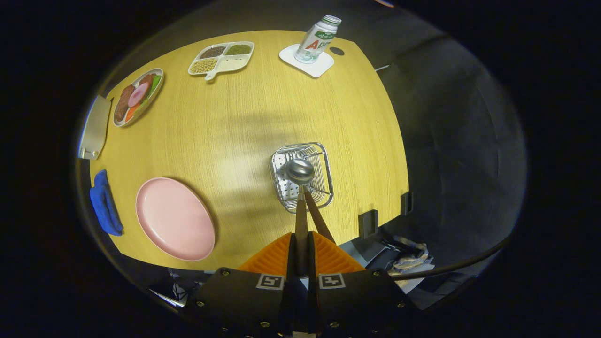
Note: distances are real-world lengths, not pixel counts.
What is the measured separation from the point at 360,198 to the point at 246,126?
326 millimetres

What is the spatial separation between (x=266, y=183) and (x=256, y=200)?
0.043 m

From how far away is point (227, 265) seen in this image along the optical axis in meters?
0.256

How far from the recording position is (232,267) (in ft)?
0.853

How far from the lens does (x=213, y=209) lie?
255mm

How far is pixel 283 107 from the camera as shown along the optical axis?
0.300 m

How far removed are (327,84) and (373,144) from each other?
225 mm

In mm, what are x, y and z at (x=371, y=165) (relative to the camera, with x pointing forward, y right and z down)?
(380, 177, -29)

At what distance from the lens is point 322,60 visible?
1.040 feet

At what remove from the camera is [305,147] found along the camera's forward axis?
274 millimetres

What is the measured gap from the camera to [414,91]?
0.437 meters

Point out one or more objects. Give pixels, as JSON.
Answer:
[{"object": "fork", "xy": [318, 217]}, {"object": "holder", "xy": [324, 160]}]

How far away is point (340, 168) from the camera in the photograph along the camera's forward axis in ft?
1.135

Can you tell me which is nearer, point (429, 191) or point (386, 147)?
point (386, 147)

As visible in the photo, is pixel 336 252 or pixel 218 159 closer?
pixel 336 252

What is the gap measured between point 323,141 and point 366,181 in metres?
0.164

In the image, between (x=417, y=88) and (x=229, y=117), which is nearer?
(x=229, y=117)

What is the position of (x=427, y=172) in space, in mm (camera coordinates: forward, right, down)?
(616, 644, -19)
